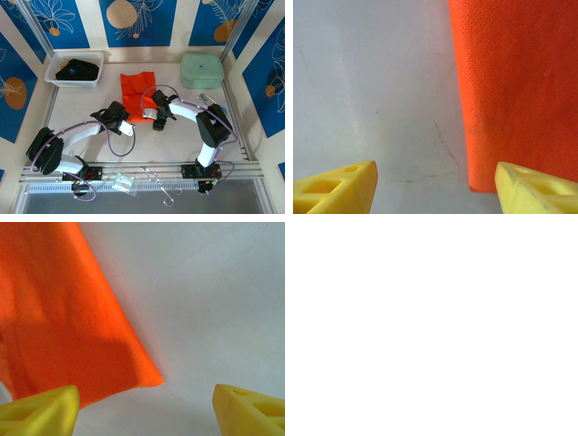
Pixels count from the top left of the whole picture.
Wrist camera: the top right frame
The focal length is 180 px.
**Question:** How far above or below the gripper's pointing line does the orange t-shirt near [515, 89] sit in the in-hand camera? Reply in plain English.
**Answer:** Offset is 3.7 cm up.

**Question:** Should the end effector go left or right so it's aligned with the orange t-shirt near [515, 89]? Reply in plain English.
**Answer:** Right, no doubt.

**Question:** would 4 cm of forward travel leave the gripper short of the orange t-shirt near [515, 89]
(yes/no)
**Answer:** No.

